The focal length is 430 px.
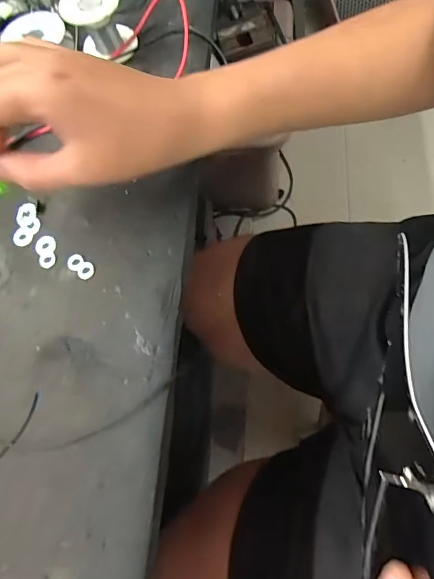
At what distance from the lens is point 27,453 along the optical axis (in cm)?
33.3

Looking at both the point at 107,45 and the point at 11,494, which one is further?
the point at 107,45

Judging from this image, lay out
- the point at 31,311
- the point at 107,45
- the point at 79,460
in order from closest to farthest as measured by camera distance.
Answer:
the point at 79,460, the point at 31,311, the point at 107,45

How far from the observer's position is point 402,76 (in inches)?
12.96

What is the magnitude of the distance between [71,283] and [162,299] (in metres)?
0.07

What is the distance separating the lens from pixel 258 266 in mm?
567

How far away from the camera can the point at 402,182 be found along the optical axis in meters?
1.19

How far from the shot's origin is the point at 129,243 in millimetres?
361

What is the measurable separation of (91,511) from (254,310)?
291 millimetres

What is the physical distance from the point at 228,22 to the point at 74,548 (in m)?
0.86

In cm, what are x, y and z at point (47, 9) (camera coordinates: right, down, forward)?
(-17.7, -29.7, 43.0)

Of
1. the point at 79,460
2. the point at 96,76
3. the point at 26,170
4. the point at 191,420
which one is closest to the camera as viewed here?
the point at 96,76

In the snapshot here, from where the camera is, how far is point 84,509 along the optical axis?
12.58 inches

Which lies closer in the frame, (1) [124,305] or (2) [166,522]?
(1) [124,305]

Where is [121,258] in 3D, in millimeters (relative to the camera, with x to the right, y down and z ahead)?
(-72, -31, 360)

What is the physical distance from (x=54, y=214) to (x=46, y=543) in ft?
0.73

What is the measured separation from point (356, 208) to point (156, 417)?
111.4 cm

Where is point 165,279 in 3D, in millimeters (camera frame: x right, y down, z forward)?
(-36, -14, 350)

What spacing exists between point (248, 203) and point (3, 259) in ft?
2.76

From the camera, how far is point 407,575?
17.3 cm

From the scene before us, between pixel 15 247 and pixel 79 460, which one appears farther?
pixel 15 247

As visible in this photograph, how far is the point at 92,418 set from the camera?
0.33 m

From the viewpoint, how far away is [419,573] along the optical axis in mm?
174
